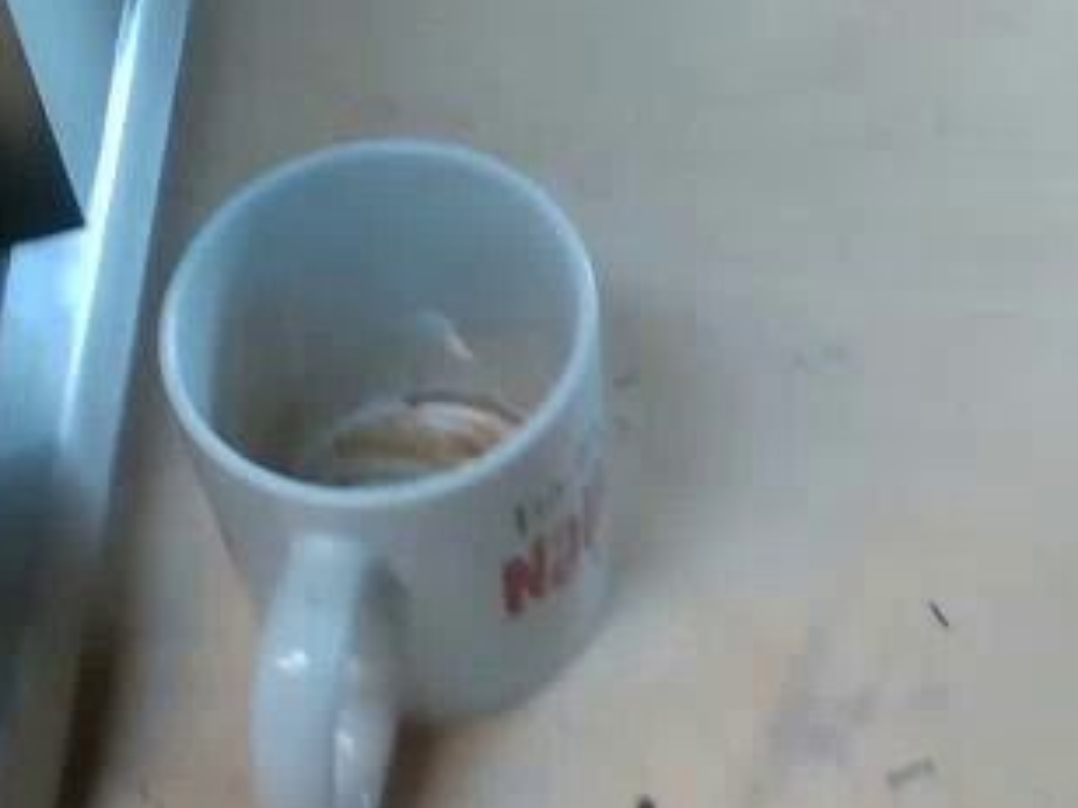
1. Estimate the mug's real width, not how big it looks in the image. Use cm. Digits only.
7.7
2. Need to know how long the mug is before moving on. Use cm. Digits only.
12.1
3. quick check: the handle or the mug closer to cam?
handle
4. The handle @ x=330, y=627 from the mug @ x=383, y=365, distance (cm)? Digits only.
9.6
